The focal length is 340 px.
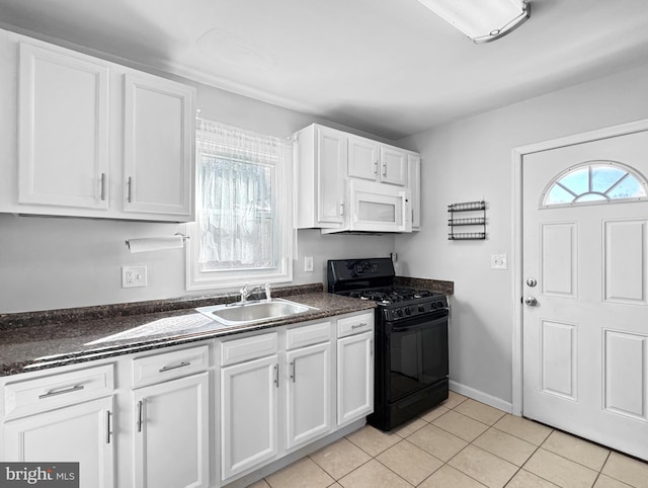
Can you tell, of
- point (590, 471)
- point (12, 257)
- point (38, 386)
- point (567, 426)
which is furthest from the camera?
point (567, 426)

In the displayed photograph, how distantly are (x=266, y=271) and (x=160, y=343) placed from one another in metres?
1.19

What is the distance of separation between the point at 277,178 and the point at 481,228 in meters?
1.73

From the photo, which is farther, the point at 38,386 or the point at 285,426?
the point at 285,426

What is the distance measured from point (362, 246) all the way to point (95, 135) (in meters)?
2.28

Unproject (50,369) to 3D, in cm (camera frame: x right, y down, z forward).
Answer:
(-102, 47, 126)

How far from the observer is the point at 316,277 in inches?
115

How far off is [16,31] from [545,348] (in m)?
3.74

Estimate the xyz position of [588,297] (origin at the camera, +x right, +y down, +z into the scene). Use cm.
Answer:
(179, 36, 227)

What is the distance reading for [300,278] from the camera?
2.81 metres

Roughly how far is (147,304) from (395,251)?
2371mm

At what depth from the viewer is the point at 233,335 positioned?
1729mm

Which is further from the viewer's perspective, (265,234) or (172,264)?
(265,234)

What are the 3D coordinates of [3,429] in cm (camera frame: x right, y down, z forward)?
(-114, 66, 119)

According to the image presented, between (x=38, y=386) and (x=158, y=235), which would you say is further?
(x=158, y=235)

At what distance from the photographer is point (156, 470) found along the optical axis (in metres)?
1.51

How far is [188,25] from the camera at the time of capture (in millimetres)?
1674

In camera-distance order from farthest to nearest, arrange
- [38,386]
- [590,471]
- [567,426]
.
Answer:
[567,426] > [590,471] > [38,386]

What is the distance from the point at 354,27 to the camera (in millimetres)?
1698

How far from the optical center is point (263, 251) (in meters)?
2.60

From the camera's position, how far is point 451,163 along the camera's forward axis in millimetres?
3043

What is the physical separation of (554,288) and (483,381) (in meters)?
0.98

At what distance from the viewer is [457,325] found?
302 cm
